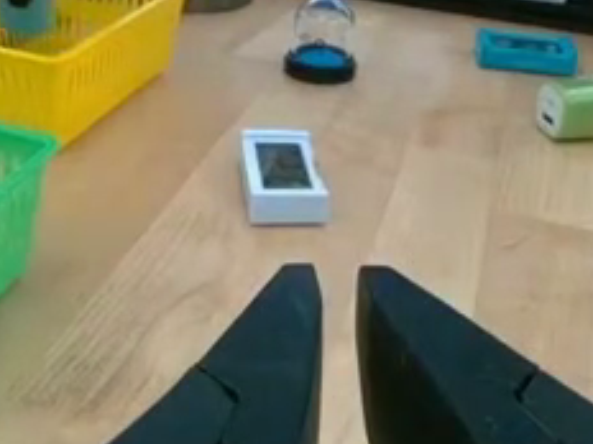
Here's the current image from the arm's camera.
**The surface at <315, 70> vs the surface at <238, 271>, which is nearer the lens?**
the surface at <238, 271>

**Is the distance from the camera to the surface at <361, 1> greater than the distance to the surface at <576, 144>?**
yes

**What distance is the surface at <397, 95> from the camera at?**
49.5 cm

